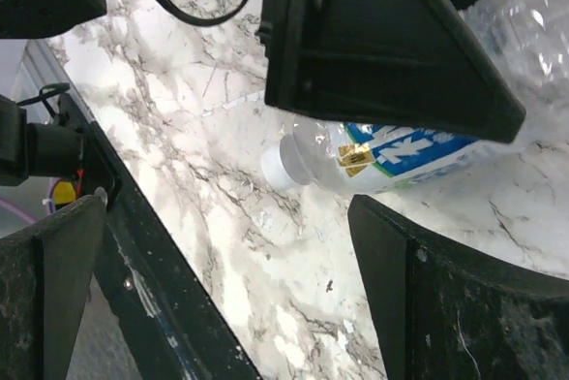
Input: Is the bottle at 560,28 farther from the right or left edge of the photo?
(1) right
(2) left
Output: 2
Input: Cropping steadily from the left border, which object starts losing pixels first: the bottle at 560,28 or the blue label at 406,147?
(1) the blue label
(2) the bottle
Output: 1
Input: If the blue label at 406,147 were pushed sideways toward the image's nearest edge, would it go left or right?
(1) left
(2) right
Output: 2
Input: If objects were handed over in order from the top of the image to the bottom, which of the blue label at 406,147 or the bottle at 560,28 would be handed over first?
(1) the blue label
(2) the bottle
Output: 2
